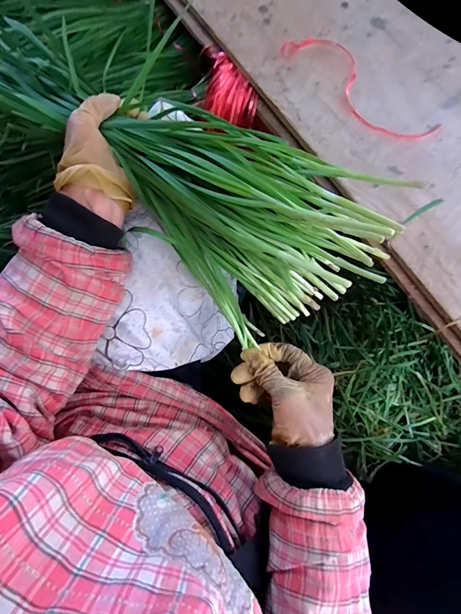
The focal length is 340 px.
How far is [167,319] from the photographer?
1.268ft

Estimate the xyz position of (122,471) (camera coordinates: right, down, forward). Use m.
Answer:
(-0.080, 0.122, 0.249)

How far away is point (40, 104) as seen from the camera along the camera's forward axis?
0.309 metres

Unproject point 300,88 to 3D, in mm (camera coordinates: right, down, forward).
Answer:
(94, -296, 455)

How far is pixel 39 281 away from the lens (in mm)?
281

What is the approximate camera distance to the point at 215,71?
0.479 m

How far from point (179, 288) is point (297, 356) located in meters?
0.156

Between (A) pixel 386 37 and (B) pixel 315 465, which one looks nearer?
(B) pixel 315 465

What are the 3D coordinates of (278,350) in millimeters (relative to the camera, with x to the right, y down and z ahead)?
(47, 42, 329)

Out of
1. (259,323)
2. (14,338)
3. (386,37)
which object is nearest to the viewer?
(14,338)

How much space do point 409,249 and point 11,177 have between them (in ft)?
1.883

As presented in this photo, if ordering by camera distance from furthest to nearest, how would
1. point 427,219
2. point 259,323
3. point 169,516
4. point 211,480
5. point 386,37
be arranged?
1. point 259,323
2. point 386,37
3. point 427,219
4. point 211,480
5. point 169,516

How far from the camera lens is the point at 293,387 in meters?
0.299

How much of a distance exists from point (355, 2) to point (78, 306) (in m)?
0.574

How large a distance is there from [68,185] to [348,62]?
41.5 centimetres

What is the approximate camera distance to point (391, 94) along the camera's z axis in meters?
0.448

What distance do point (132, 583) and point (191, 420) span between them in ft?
0.582

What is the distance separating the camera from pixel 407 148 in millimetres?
434

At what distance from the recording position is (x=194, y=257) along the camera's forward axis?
323mm

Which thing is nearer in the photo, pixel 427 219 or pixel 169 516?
pixel 169 516

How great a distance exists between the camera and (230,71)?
473mm

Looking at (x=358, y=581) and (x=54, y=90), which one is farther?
(x=54, y=90)

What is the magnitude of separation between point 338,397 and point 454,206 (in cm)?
31.1
